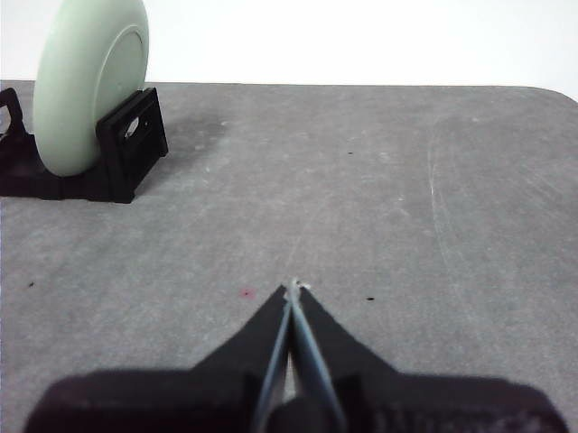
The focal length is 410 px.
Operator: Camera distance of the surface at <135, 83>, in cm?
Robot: 42.6 centimeters.
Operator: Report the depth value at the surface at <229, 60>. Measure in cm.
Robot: 69.7 centimeters.
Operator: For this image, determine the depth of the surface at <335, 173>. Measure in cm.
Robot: 44.3 centimeters.
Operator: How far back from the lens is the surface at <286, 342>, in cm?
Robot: 11.2 centimeters.
